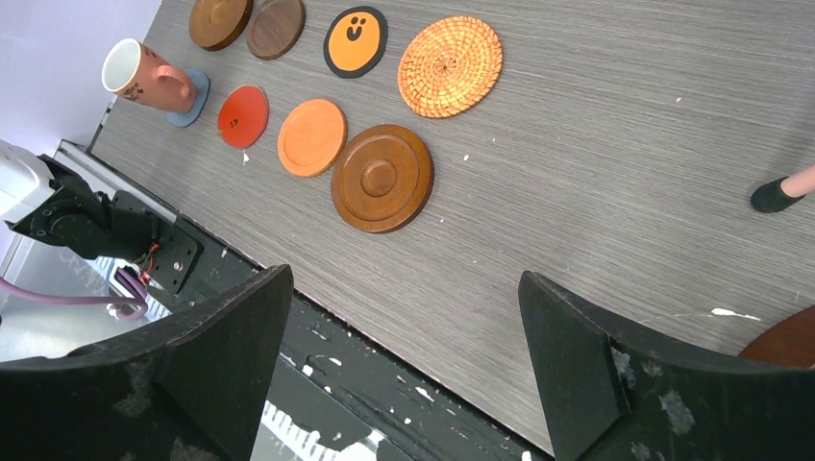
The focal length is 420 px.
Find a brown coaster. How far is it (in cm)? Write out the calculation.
Location: (382, 170)
Opposite edges: (382, 125), (382, 231)
Size in pixels = 231 - 125 = 106 px
Real size ≈ 10.8 cm
Depth = focal length · real size / size in pixels = 420 · 10.8 / 106 = 42.8 cm
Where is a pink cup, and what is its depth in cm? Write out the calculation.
Location: (139, 77)
Opposite edges: (139, 102), (161, 58)
Size in pixels = √((161 - 139)² + (102 - 58)²) = 49 px
Real size ≈ 6.1 cm
Depth = focal length · real size / size in pixels = 420 · 6.1 / 49 = 52.3 cm
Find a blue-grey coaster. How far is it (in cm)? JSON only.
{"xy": [182, 120], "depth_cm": 56.1}
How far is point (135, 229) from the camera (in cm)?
49.5
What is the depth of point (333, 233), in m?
0.43
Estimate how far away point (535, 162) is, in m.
0.36
